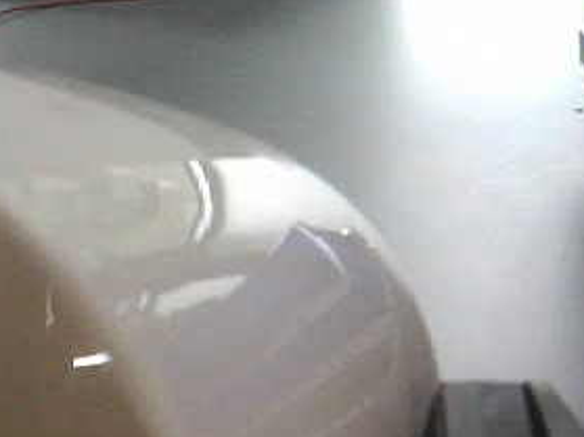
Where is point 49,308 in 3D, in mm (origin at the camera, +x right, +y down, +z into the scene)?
(-36, 14, 162)

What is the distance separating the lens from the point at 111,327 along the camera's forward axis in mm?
77

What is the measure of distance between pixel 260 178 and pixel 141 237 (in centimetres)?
2.6

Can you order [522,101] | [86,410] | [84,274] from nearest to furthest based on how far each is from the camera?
[84,274] < [86,410] < [522,101]

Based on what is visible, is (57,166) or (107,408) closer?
(57,166)

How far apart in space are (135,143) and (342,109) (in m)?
1.698

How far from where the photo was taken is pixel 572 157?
5.403 ft

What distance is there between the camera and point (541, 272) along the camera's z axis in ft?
4.821

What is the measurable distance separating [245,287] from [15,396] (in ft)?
0.275

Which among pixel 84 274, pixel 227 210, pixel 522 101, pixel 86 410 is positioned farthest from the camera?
pixel 522 101

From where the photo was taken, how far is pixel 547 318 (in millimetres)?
1407

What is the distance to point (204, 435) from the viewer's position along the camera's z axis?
0.253ft

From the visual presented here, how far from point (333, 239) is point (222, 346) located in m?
0.029

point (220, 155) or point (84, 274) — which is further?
point (220, 155)

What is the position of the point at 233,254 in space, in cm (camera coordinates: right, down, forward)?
(-0.5, 0.3, 9.4)

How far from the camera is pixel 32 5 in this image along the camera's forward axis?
211.9 cm

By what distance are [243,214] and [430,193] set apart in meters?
1.527

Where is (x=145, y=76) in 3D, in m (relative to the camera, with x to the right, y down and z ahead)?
(-0.264, -0.259, 1.909)

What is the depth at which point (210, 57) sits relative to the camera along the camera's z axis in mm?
1939

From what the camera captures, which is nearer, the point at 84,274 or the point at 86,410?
the point at 84,274

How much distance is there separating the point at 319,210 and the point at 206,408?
1.57 inches

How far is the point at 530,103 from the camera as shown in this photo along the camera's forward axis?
1.761 m

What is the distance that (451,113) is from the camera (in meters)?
1.758
